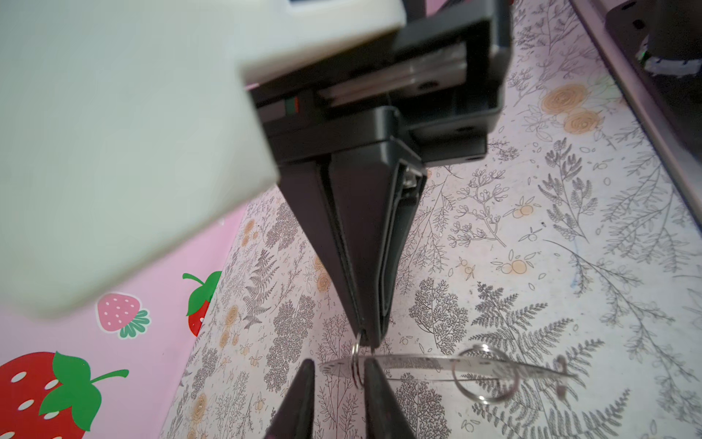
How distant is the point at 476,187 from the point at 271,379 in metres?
0.366

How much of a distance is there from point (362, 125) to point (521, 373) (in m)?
0.229

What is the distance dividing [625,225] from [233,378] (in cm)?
51.5

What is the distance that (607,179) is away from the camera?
220 mm

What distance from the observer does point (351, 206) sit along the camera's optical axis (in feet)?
0.267

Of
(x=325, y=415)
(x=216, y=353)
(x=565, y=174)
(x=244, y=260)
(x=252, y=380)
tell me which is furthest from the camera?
(x=244, y=260)

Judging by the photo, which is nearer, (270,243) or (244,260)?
(270,243)

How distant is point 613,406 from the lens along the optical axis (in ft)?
0.535

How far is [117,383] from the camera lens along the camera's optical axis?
458 millimetres

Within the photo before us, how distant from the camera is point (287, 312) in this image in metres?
0.398

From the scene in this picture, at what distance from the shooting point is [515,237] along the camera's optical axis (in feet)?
0.799

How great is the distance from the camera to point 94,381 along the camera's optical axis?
0.435 m

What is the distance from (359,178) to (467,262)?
23.1 cm

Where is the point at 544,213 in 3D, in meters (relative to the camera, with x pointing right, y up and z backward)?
(0.198, 0.016, -0.238)

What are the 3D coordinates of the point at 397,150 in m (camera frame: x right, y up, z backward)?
(0.017, 0.022, -0.072)

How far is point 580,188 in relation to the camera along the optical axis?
0.752 ft

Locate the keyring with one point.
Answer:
[418,363]

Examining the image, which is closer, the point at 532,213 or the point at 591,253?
the point at 591,253
